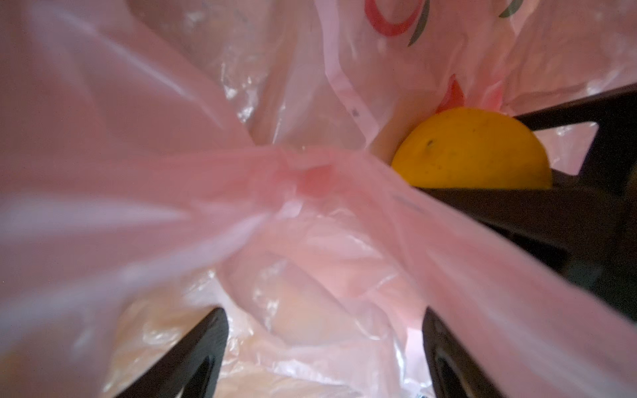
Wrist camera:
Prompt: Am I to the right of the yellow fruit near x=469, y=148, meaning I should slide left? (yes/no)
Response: no

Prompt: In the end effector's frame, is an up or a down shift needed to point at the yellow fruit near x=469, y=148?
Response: up

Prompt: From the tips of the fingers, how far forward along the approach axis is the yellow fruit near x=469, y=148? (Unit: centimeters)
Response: 4.8

